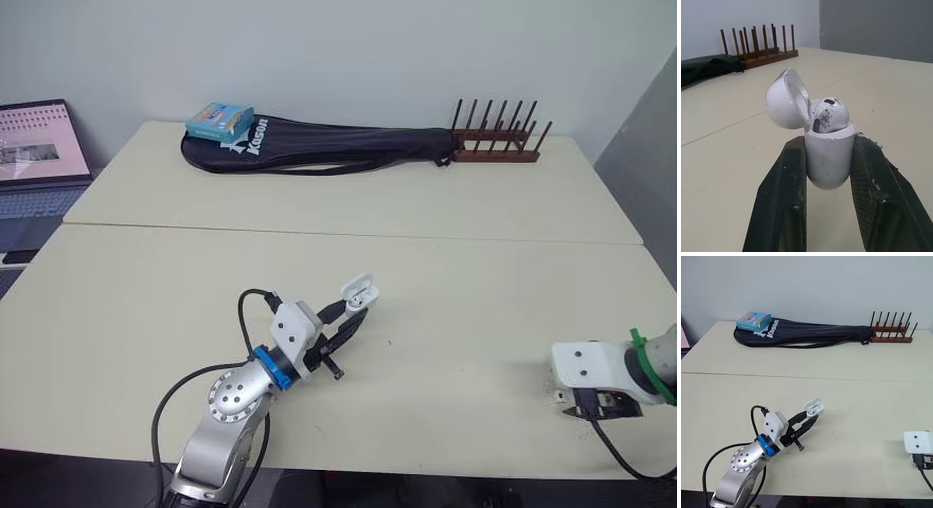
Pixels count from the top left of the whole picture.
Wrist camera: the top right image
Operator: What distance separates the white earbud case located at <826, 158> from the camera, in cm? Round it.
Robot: I'd say 8 cm.
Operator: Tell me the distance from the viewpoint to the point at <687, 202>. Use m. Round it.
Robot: Maybe 0.18 m.
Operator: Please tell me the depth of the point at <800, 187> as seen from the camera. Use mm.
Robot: Roughly 63 mm.
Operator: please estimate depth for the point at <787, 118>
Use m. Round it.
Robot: About 0.07 m from the camera.
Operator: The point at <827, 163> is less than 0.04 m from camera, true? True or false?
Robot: False
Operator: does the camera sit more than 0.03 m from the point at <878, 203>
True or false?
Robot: True
